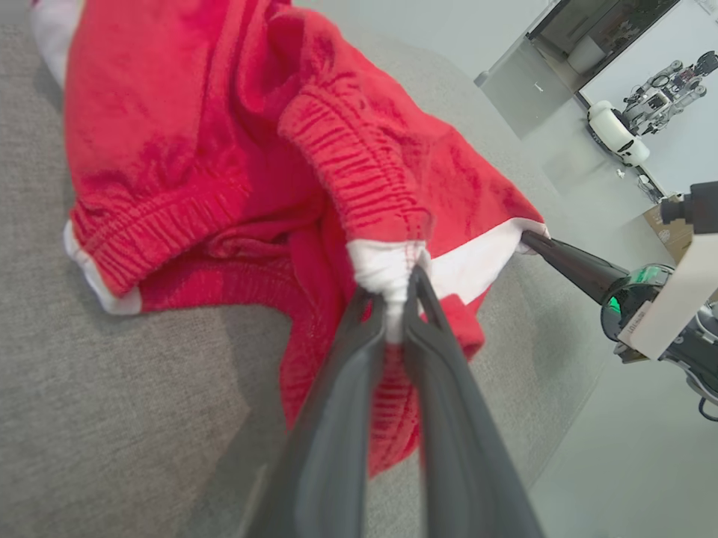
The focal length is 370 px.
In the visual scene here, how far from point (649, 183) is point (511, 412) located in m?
4.404

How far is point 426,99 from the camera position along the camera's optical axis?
1.227 feet

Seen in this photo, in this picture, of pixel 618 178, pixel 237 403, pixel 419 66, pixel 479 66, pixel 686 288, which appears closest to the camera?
pixel 237 403

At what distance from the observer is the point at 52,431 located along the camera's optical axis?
0.107m

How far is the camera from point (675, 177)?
127.75 inches

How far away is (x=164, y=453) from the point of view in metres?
0.120

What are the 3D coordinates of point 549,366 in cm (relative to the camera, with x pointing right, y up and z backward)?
(14.7, -7.6, -27.5)

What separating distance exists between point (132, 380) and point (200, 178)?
0.237ft

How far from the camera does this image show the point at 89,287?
126 mm

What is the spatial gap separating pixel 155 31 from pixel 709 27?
4790 mm

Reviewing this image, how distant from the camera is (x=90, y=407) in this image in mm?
114

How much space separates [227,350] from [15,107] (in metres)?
0.123

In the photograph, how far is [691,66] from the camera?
2.955 meters

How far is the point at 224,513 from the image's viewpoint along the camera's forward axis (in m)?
0.123

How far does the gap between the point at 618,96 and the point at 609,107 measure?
596mm

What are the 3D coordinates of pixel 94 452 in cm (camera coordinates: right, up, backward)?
(-7.7, -5.4, -11.0)

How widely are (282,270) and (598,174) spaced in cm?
343.0

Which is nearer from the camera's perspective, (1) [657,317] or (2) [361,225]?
(2) [361,225]

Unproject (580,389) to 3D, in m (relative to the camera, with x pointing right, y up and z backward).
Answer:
(0.179, -0.098, -0.286)

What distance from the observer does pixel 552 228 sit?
0.396 metres

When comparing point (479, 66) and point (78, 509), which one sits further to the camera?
point (479, 66)

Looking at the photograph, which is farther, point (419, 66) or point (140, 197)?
point (419, 66)

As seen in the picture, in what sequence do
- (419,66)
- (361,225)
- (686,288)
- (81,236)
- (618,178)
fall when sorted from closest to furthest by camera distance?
(361,225) → (81,236) → (686,288) → (419,66) → (618,178)
